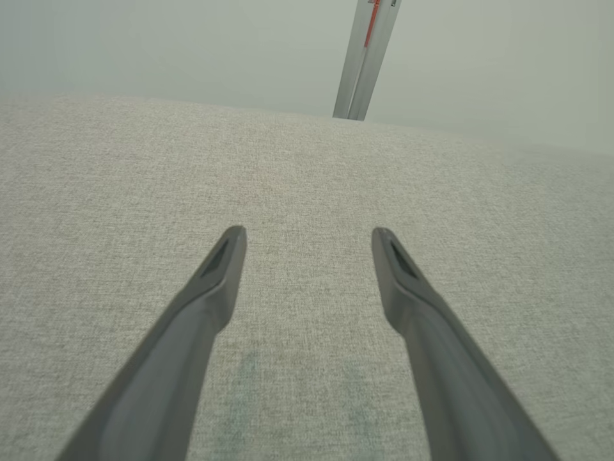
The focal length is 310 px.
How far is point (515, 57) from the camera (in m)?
0.632
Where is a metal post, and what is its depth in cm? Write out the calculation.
Location: (364, 57)
Opposite edges: (345, 54), (381, 62)
Span in the image = √((381 - 345)² + (62 - 54)²) = 37 px
Physical span ≈ 7.6 cm
Depth = focal length × physical span / span in the image = 310 × 7.6 / 37 = 63.7 cm
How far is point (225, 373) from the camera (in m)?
0.142
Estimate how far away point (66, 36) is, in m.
0.551
